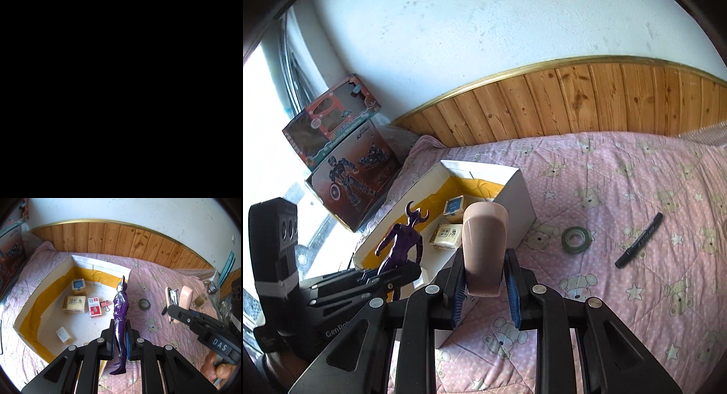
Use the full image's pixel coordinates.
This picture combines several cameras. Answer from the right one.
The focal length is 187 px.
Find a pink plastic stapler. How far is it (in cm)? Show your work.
Position in the image: (484, 243)
Opposite edges: (462, 248), (505, 250)
Span in pixels = sqrt((505 - 462)^2 + (250 - 248)^2) = 43 px
Actual span: about 2.3 cm
Depth = focal length * actual span / span in pixels = 187 * 2.3 / 43 = 10.0 cm
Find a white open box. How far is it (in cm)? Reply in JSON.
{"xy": [517, 194], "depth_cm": 28.3}
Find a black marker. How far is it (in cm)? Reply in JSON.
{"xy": [640, 240], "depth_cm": 21.1}
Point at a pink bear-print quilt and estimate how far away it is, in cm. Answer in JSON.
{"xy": [621, 170], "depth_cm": 32.2}
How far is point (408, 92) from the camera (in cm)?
62.2
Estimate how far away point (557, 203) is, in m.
0.35
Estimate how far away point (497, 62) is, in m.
0.42
